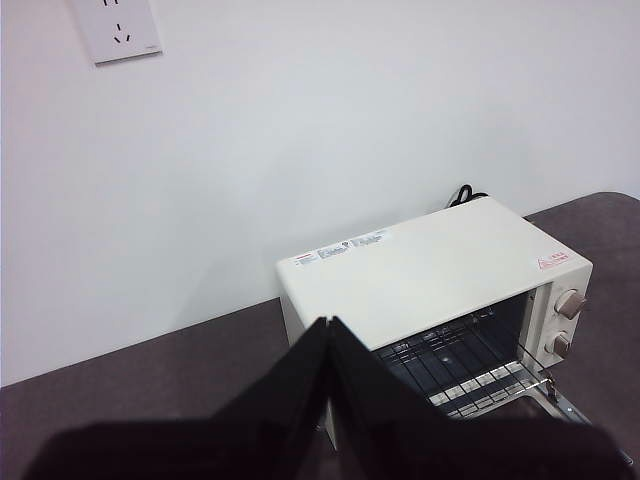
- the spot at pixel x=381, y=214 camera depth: 35.4 inches
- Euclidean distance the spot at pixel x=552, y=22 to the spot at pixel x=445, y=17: 9.1 inches
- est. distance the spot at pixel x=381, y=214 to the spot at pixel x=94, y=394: 23.3 inches
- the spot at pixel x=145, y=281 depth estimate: 30.8 inches
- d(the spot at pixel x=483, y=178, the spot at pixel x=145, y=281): 27.1 inches
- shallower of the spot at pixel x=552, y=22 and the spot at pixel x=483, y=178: The spot at pixel x=552, y=22
